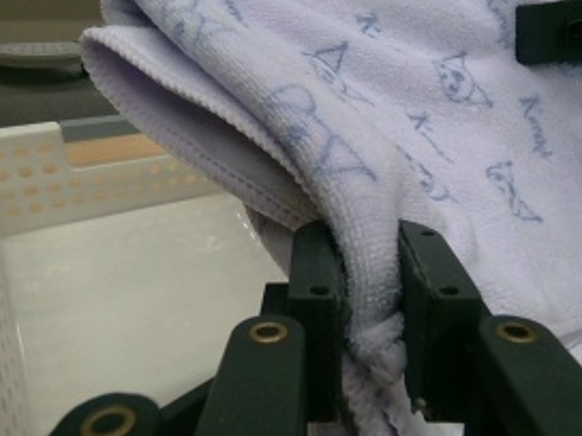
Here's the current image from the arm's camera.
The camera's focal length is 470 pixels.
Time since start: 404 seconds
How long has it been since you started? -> It has been 404 seconds since I started.
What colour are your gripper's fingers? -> Black.
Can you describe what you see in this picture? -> My dark gripper is holding a pale towel with blue printed drawings, with a white plastic basket behind it on the left.
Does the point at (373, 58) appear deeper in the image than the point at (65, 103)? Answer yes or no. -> no
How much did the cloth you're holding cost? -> I can't tell from the photo.
